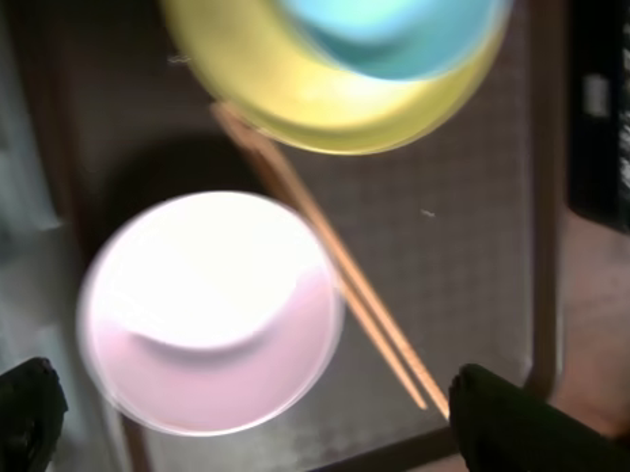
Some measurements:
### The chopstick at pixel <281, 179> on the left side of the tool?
No

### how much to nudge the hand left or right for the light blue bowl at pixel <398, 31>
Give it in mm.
Right: 79 millimetres

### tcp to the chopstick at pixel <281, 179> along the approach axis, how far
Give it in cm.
Approx. 16.6 centimetres

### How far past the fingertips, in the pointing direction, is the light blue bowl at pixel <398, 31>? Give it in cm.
Approx. 19.6 centimetres

